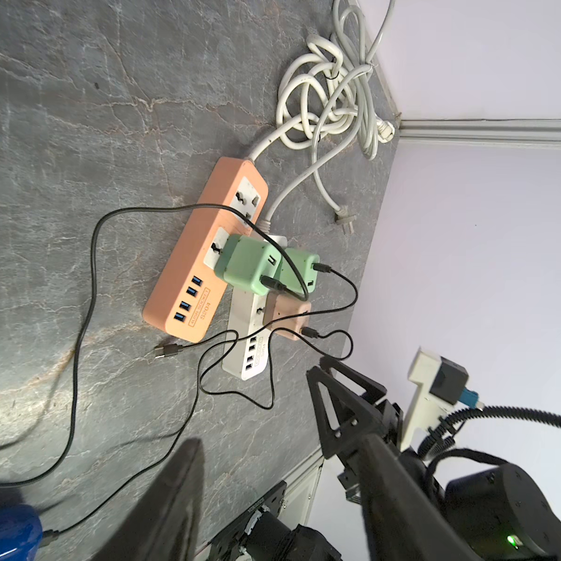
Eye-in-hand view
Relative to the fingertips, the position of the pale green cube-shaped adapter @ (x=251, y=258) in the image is higher.
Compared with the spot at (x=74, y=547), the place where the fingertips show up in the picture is higher.
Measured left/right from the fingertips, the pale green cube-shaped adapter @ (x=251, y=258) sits 20 mm left.
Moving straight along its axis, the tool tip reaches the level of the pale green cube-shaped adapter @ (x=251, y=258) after 183 mm.
